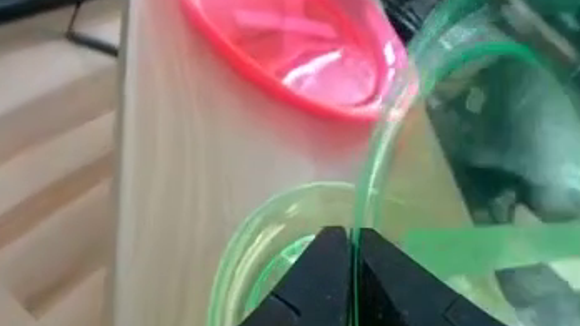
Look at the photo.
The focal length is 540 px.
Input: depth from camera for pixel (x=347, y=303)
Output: 7.4cm
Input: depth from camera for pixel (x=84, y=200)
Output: 34.8cm
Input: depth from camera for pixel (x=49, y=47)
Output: 40.9cm
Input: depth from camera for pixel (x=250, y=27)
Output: 28.2cm
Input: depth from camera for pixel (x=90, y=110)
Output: 39.4cm
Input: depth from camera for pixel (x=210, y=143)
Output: 22.4cm
